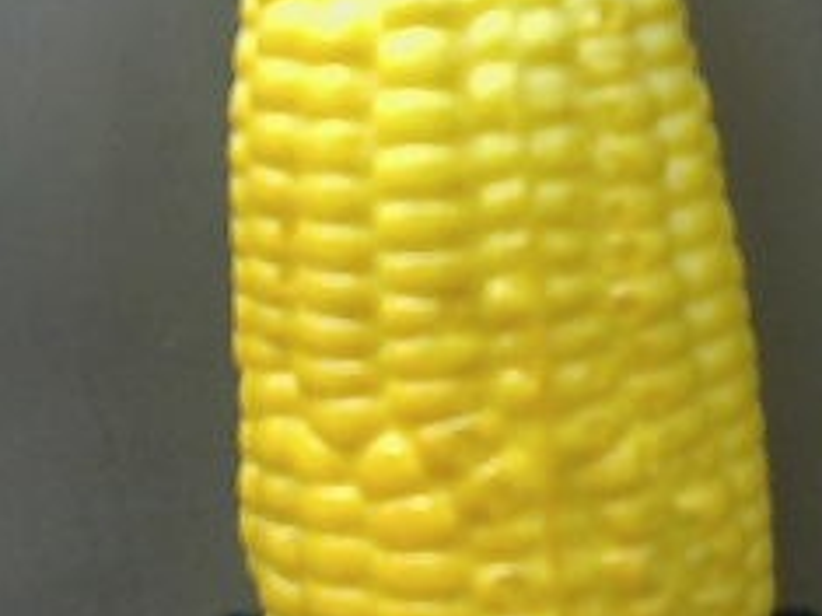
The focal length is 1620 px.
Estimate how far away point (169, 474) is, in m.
0.176
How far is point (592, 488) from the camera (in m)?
0.123
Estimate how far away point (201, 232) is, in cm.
16.9
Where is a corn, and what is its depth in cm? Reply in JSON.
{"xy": [498, 383], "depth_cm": 12.2}
